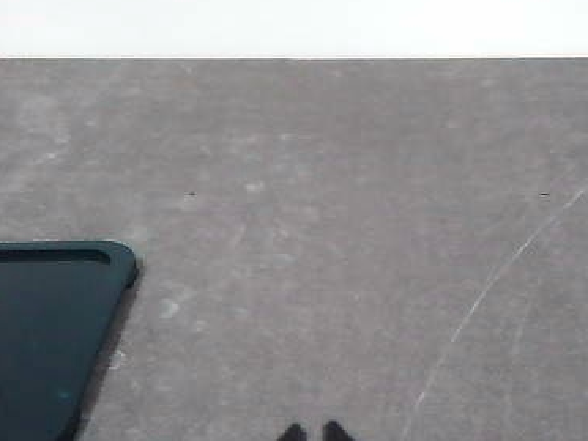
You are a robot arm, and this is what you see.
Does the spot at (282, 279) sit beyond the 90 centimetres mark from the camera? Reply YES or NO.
NO
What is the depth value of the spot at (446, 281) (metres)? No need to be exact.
0.37
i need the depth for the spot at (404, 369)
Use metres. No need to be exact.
0.31
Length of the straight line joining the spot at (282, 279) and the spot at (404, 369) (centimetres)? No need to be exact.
9
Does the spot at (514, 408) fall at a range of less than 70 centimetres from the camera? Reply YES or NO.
YES
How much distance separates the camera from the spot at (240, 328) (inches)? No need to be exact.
13
